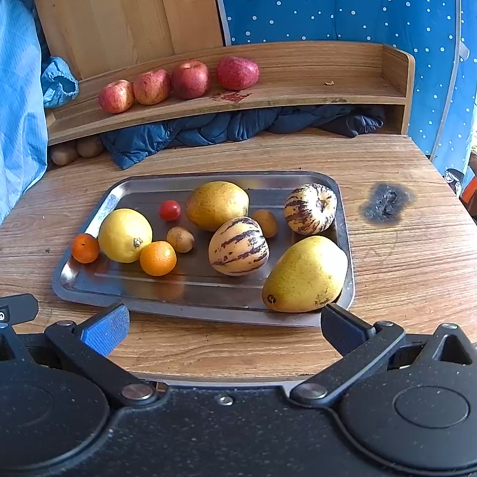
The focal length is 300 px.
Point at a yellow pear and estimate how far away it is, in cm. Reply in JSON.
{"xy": [306, 278], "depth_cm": 20.6}
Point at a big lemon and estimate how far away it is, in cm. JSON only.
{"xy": [125, 230], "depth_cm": 27.7}
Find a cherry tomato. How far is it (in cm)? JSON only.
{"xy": [169, 210], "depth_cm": 33.9}
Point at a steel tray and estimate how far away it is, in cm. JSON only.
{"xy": [193, 291], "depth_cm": 27.2}
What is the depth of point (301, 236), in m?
0.297
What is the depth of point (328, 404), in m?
0.053
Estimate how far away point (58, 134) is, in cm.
47.5
